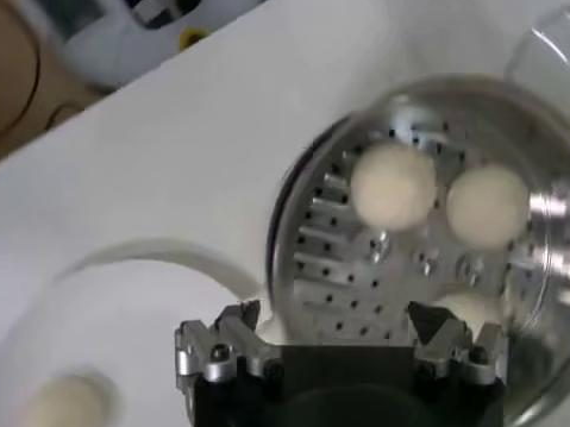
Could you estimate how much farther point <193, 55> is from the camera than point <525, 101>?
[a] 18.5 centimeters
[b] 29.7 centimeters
[a]
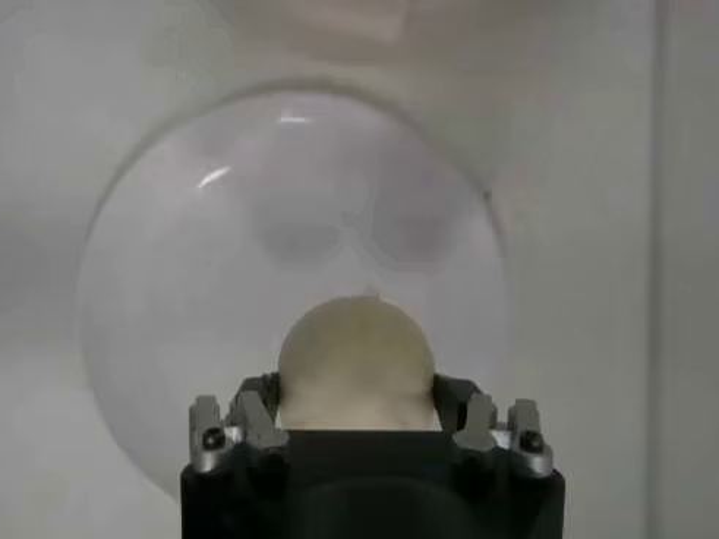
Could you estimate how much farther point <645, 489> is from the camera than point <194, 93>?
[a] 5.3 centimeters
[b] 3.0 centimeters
[a]
